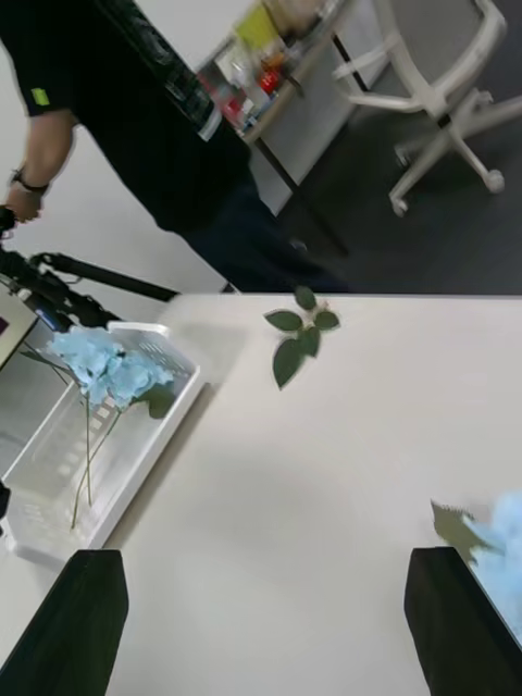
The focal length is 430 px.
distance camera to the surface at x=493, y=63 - 211 cm.
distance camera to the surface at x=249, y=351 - 67 cm.
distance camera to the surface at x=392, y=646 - 31 cm.
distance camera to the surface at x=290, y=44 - 210 cm.
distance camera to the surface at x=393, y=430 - 42 cm.
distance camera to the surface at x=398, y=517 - 37 cm.
